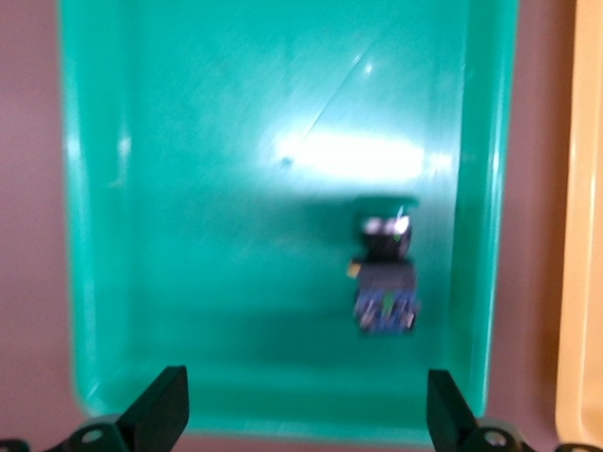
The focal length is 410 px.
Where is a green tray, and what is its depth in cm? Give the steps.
Location: (209, 187)
Edge pixels: (68, 211), (500, 211)
Size in the image = 500 − 68 = 432 px
Real size ≈ 25.1 cm
Distance from the camera = focal length × real size ÷ size in the image = 410 × 25.1 ÷ 432 = 23.8 cm
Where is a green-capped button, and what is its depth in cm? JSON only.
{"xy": [384, 276], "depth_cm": 23.0}
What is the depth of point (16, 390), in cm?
27.9
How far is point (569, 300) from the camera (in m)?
0.23
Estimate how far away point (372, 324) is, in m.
0.24
